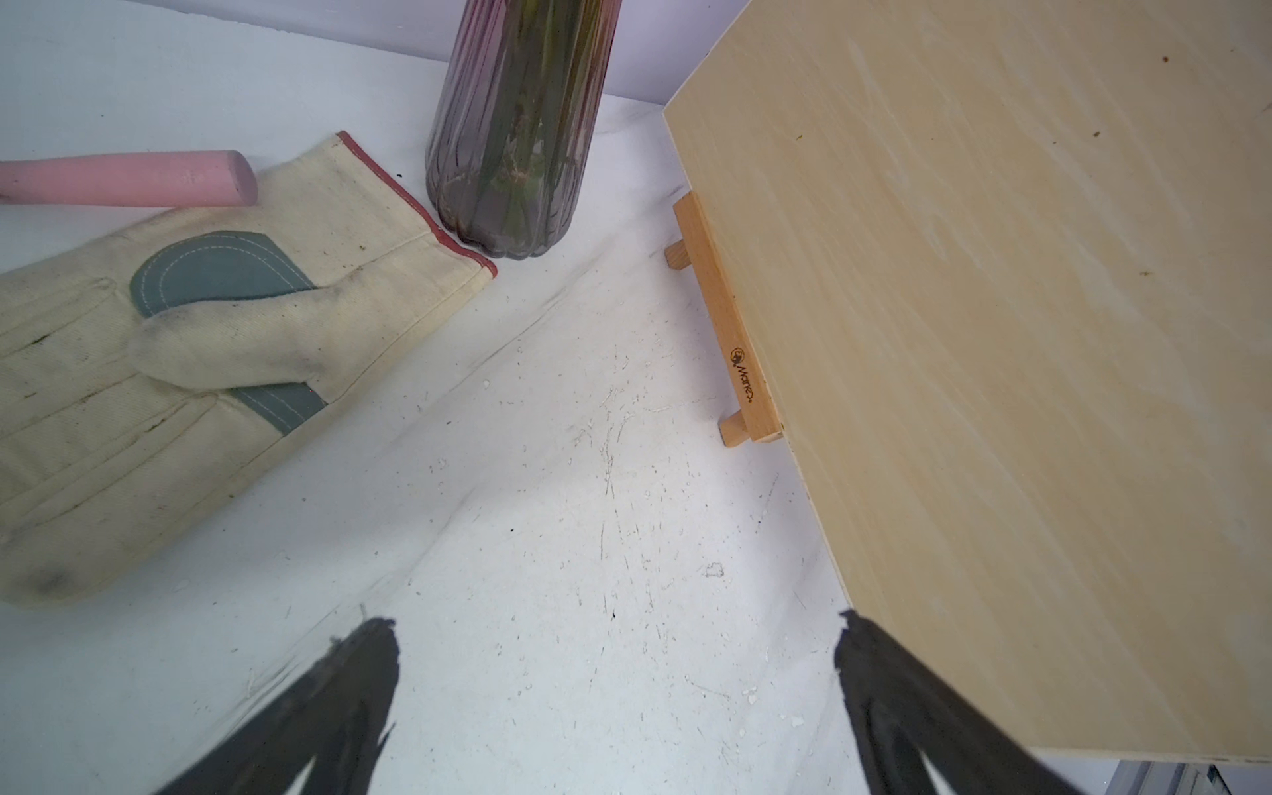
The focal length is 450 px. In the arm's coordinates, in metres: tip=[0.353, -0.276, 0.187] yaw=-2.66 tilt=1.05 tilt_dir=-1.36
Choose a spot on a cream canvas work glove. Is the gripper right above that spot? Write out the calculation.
Cream canvas work glove: pixel (192, 340)
Where the gripper would land: (490, 656)
Offset right in the picture ≈ -0.158 m
Offset up in the picture ≈ 0.120 m
Picture right, in the arm's axes = (cos(yaw), sin(yaw)) = (cos(-2.66), sin(-2.66)) = (-0.886, -0.463)
Picture up, in the arm's axes = (-sin(yaw), cos(yaw)) = (0.463, -0.886)
Move = offset right · picture right + offset up · picture up = -0.158 · (-0.886, -0.463) + 0.120 · (0.463, -0.886) = (0.196, -0.033) m
Goal = tip + move = (0.353, -0.276) + (0.196, -0.033) = (0.549, -0.309) m
Length of the move = √(0.196² + (-0.033)²) = 0.199 m
Lined up (within 0.02 m)? 0.199 ≥ 0.02, so no
